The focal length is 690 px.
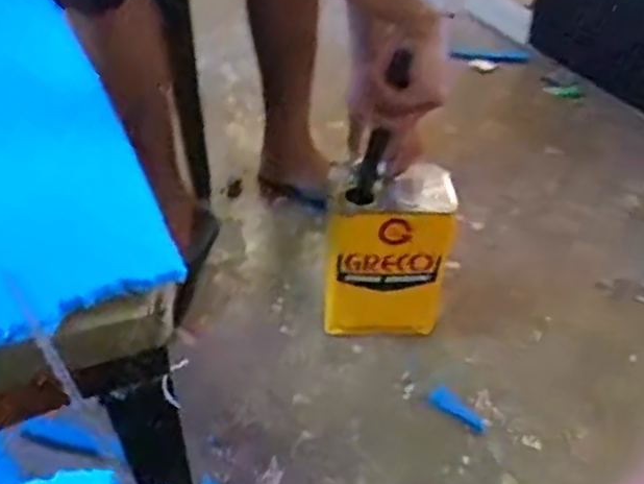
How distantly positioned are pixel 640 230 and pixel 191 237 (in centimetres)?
71.7

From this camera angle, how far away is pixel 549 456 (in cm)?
82.5

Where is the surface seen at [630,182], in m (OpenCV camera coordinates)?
(0.509, -0.099, 1.129)

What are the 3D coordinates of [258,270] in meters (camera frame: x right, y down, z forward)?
(-0.094, 0.043, 1.036)

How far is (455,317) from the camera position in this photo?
0.99 m

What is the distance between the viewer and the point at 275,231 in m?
1.13

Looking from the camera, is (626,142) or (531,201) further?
(626,142)

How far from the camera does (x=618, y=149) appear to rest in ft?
4.83

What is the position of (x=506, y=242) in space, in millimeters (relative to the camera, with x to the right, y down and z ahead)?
(304, 1, 1130)

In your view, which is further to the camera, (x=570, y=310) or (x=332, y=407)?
(x=570, y=310)

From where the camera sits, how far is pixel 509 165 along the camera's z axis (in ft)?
5.07

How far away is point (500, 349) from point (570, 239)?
27.6 cm

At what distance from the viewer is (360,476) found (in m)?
0.81

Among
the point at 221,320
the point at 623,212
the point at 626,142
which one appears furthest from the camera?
the point at 626,142

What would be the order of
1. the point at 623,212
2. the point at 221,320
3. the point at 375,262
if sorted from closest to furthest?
the point at 375,262 → the point at 221,320 → the point at 623,212

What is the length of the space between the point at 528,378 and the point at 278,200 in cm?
49.3

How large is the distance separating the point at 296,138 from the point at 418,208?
0.39 m

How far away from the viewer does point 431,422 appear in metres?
0.87

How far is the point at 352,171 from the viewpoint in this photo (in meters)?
0.84

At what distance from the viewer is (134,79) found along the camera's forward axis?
39.77 inches

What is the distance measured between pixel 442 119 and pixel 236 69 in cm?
45.7

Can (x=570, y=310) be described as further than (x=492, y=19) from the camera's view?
No

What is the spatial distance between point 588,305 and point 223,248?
0.56m
